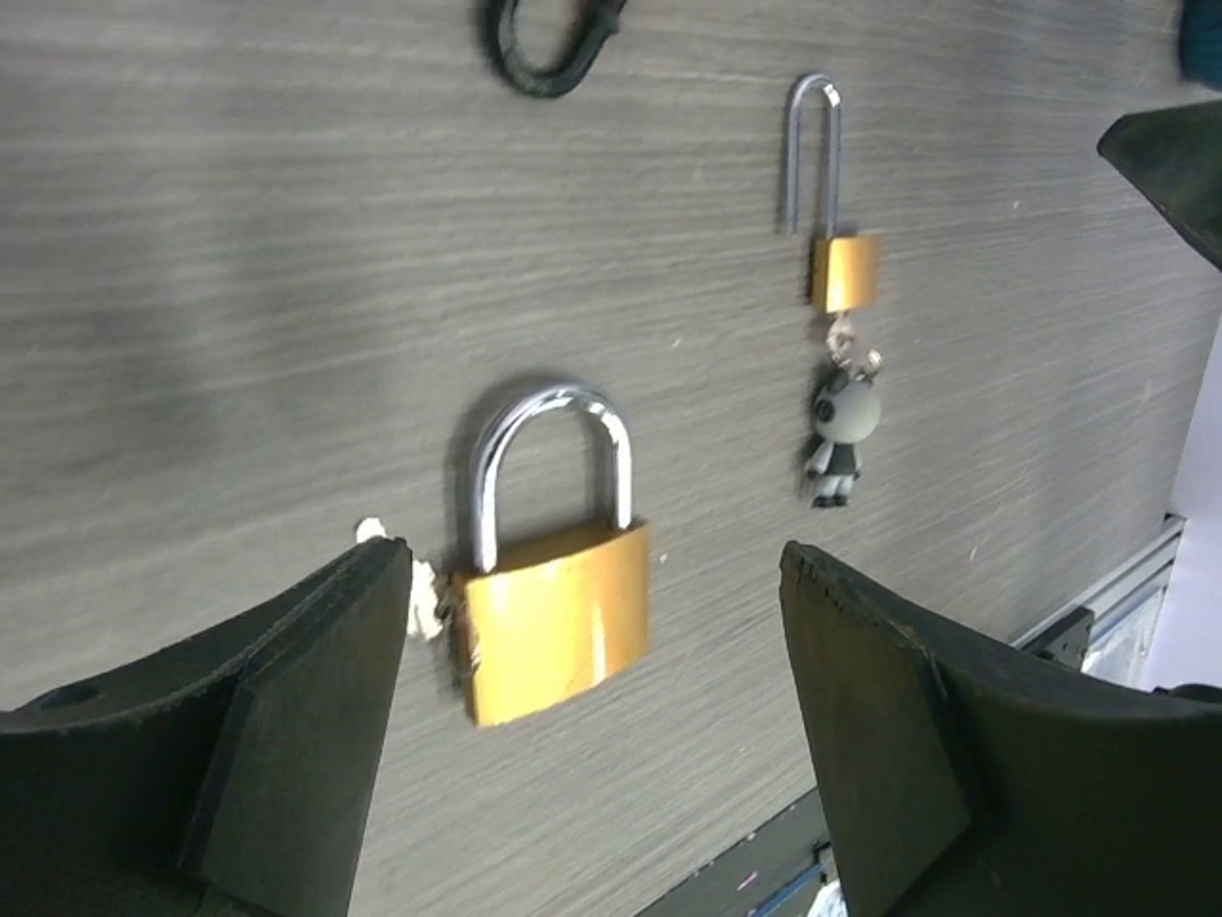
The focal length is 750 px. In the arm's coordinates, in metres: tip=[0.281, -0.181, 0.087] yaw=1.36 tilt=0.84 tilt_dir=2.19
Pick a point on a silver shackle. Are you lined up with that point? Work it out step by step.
Silver shackle: pixel (562, 396)
Going straight down, the gripper lands at: (432, 464)
Error right in the image: about 0.037 m
Error up in the image: about 0.016 m
Image right, in the arm's axes = (cos(yaw), sin(yaw)) = (cos(1.36), sin(1.36)) = (0.209, 0.978)
Image up, in the arm's axes = (-sin(yaw), cos(yaw)) = (-0.978, 0.209)
Move = error right * image right + error up * image up = 0.037 * (0.209, 0.978) + 0.016 * (-0.978, 0.209) = (-0.008, 0.040) m
New position = tip + move = (0.281, -0.181) + (-0.008, 0.040) = (0.273, -0.141) m
Length of the move = sqrt((-0.008)^2 + 0.040^2) = 0.041 m
Lined up (within 0.02 m)? 0.041 >= 0.02, so no
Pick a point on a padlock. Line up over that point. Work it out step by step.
Padlock: pixel (558, 602)
Going straight down, the gripper lands at: (432, 464)
Error right in the image: about 0.030 m
Error up in the image: about -0.046 m
Image right, in the arm's axes = (cos(yaw), sin(yaw)) = (cos(1.36), sin(1.36)) = (0.209, 0.978)
Image up, in the arm's axes = (-sin(yaw), cos(yaw)) = (-0.978, 0.209)
Move = error right * image right + error up * image up = 0.030 * (0.209, 0.978) + (-0.046) * (-0.978, 0.209) = (0.051, 0.020) m
New position = tip + move = (0.281, -0.181) + (0.051, 0.020) = (0.332, -0.161) m
Length of the move = sqrt(0.051^2 + 0.020^2) = 0.055 m
Lined up to begin with (within 0.02 m)? 0.055 >= 0.02, so no
